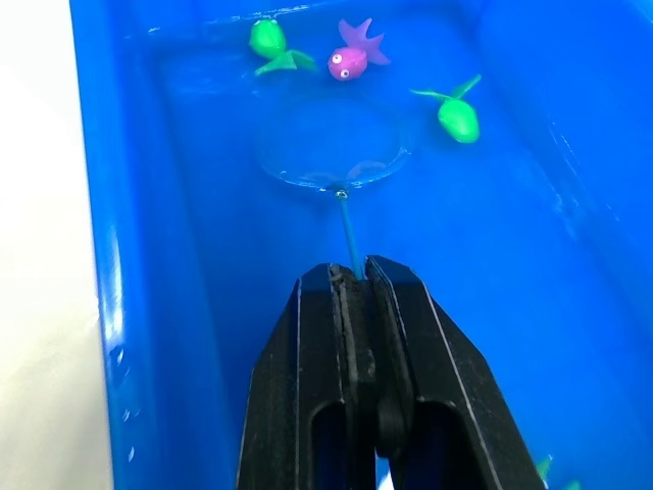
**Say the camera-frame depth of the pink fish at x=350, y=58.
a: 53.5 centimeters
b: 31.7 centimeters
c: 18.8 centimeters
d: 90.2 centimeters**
c

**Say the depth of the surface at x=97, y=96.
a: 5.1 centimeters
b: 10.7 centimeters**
b

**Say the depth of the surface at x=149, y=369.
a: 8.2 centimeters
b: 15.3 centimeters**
a

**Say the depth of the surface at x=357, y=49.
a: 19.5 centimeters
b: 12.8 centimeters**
a

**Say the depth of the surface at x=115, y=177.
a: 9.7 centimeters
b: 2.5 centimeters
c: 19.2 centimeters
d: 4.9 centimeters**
a

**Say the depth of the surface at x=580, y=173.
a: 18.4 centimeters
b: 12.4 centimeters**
a

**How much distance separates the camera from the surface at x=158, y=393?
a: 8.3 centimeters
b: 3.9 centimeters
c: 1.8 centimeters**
a

